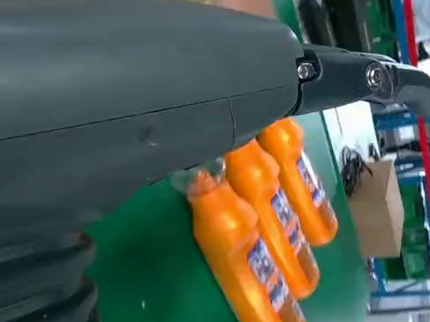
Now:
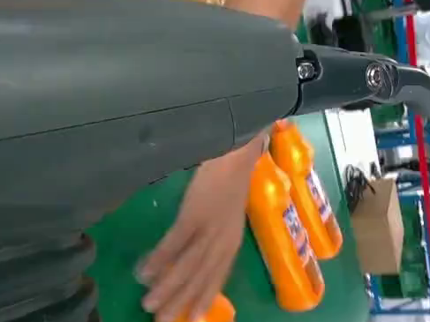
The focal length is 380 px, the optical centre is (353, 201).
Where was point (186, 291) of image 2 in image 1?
moved
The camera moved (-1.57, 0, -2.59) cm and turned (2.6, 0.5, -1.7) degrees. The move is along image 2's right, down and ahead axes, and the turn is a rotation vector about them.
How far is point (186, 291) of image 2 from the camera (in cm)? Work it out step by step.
In image 1: it moved, so can't triangulate
Depth ≈ 34.2 cm
